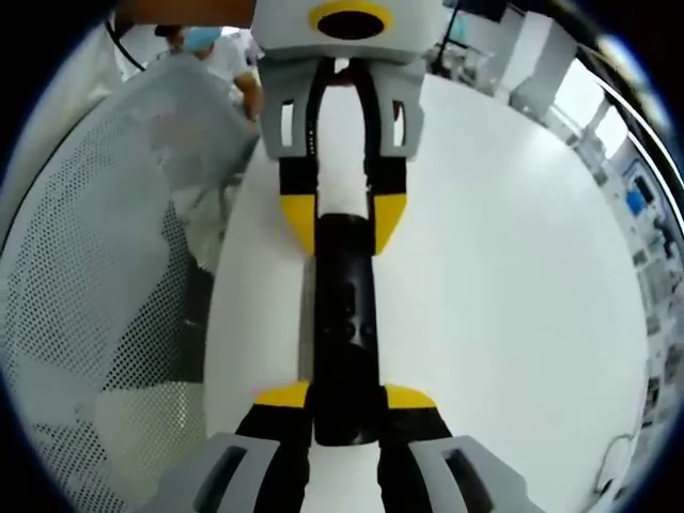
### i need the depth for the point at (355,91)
It's 301 mm away.

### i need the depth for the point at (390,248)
It's 179 mm away.

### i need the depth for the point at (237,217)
It's 173 mm away.

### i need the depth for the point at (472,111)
It's 335 mm away.

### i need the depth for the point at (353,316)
It's 126 mm away.

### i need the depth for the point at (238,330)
It's 140 mm away.

